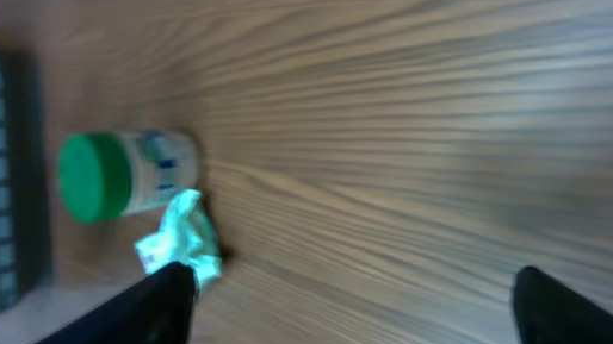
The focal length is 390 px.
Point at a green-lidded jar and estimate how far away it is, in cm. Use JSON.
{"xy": [124, 169], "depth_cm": 27.6}
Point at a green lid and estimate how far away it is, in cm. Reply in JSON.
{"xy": [93, 164], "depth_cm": 26.7}
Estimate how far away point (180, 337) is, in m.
0.09
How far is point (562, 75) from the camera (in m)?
0.19
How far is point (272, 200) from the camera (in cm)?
29.6
